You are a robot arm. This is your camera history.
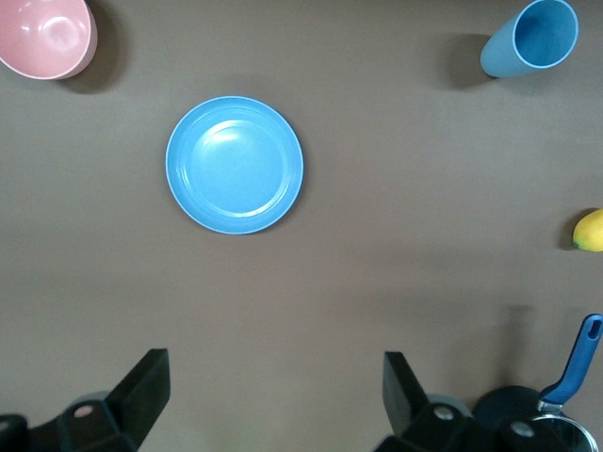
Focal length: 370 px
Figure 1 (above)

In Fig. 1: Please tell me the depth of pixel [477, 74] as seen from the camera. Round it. Relative to the camera, pixel [477, 74] sits at a depth of 53 cm.
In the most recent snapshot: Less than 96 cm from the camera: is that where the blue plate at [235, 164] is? yes
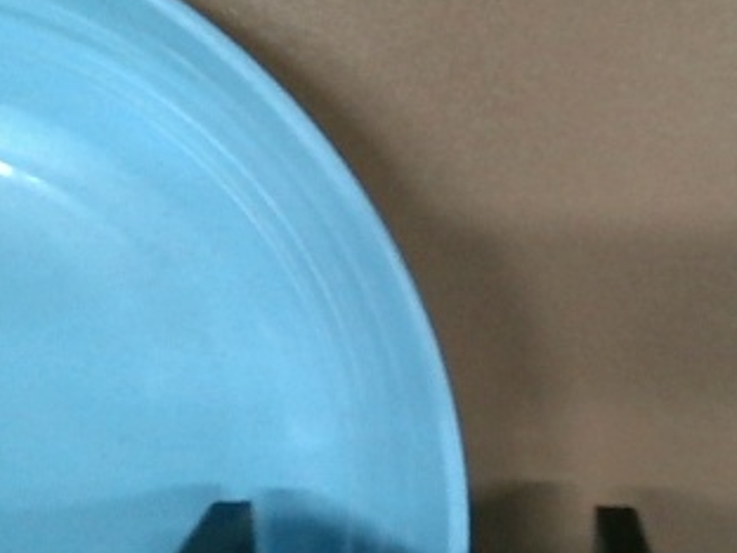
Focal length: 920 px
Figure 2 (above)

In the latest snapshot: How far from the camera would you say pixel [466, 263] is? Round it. The z-distance from the camera to pixel [466, 263] is 16 cm.
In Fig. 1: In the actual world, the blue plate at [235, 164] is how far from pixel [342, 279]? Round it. Between the blue plate at [235, 164] and pixel [342, 279], the distance is 24 cm.
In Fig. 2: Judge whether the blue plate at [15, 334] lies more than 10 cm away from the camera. yes
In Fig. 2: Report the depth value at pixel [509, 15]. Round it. Pixel [509, 15] has a depth from the camera of 15 cm.
